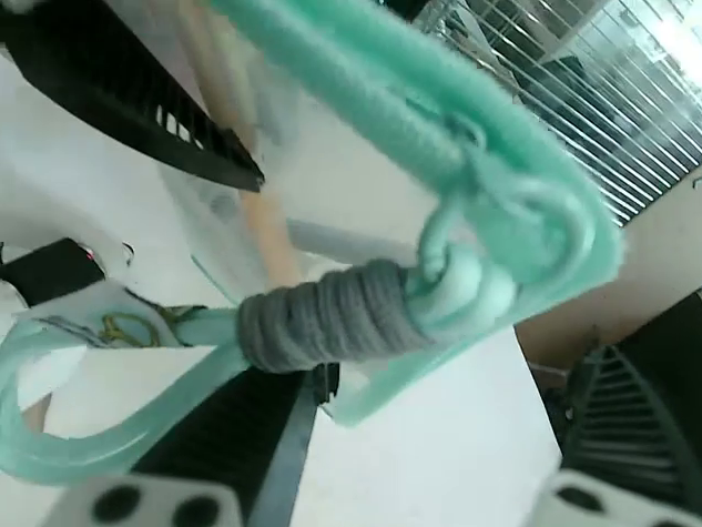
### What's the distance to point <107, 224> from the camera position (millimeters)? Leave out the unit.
367

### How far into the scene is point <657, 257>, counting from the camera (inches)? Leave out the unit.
50.5

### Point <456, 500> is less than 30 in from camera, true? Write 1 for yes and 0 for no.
1

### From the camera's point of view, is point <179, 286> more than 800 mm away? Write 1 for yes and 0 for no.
0

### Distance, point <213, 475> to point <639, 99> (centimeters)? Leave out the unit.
106.4

